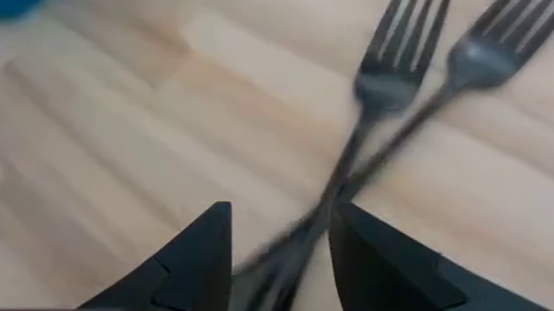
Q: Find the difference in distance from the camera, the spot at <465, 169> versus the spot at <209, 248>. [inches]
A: approx. 3.6 inches
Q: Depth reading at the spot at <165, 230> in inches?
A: approx. 6.7 inches
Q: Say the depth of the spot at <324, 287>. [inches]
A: approx. 6.1 inches
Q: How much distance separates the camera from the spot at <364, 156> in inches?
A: approx. 6.8 inches
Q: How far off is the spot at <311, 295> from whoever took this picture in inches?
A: approx. 6.1 inches
